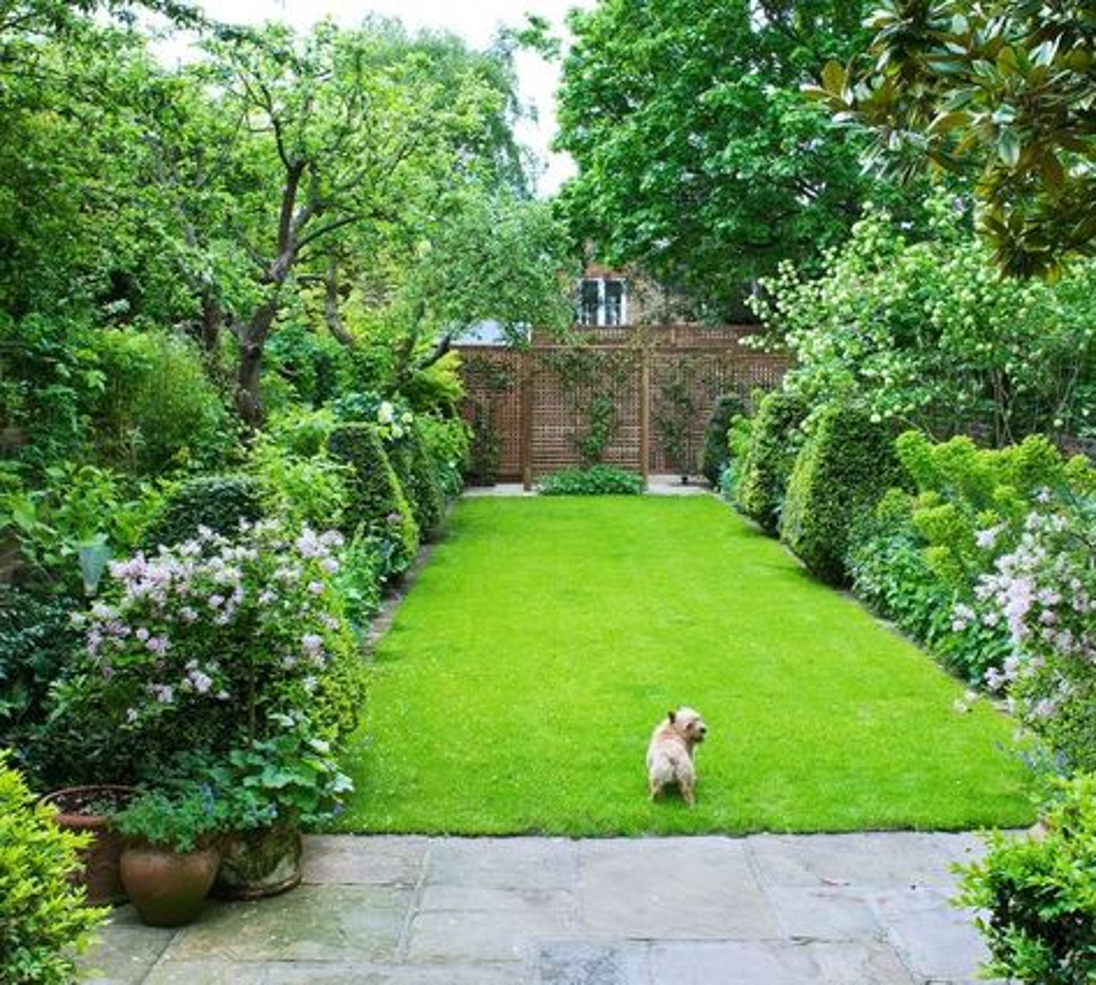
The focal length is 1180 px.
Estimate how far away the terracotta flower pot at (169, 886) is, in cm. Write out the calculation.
Endpoints: (119, 866), (219, 866)
Actual size ≈ 32.7 cm
Size in pixels = 219 − 119 = 100 px
Distance from the camera = focal length × actual size ÷ size in pixels = 1180 × 32.7 ÷ 100 = 385.9 cm
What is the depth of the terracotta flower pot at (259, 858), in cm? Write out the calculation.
Endpoints: (220, 861), (302, 861)
Actual size ≈ 28.5 cm
Size in pixels = 302 − 220 = 82 px
Distance from the camera = focal length × actual size ÷ size in pixels = 1180 × 28.5 ÷ 82 = 410.1 cm
